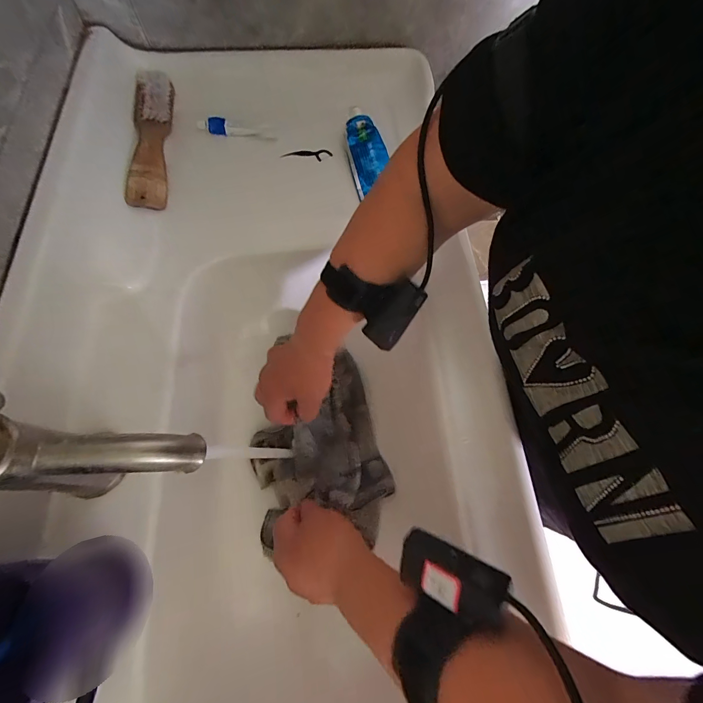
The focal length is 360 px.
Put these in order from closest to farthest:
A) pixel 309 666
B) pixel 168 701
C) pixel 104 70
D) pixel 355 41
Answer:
pixel 168 701
pixel 309 666
pixel 104 70
pixel 355 41

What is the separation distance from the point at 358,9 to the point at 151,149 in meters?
0.34

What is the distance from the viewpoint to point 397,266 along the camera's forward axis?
0.33 metres

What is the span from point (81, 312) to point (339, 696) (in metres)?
0.46

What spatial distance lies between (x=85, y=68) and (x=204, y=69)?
14.0cm

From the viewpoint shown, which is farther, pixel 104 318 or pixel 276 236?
pixel 276 236

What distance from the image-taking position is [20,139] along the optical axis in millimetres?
326

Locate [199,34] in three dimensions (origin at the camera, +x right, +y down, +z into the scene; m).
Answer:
(-0.200, -0.419, 0.444)

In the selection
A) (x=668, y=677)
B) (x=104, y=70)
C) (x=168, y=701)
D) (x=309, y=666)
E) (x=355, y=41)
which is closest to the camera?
(x=668, y=677)

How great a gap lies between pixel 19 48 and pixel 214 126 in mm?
197

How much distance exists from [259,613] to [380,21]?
764 millimetres

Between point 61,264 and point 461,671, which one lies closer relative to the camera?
point 461,671

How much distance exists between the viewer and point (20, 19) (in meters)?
0.33

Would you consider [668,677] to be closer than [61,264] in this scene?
Yes

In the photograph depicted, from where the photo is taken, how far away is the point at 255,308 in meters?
0.48

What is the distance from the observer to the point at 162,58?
0.46 m

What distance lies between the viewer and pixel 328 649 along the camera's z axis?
389mm

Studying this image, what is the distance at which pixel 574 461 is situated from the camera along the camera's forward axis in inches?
8.40

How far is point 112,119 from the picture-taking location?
1.490 ft

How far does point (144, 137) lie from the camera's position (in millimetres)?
442

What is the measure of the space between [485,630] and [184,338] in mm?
412

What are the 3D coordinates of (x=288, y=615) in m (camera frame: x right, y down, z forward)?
(-0.069, 0.286, 0.413)

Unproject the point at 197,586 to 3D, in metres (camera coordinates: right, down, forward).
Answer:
(-0.173, 0.261, 0.422)
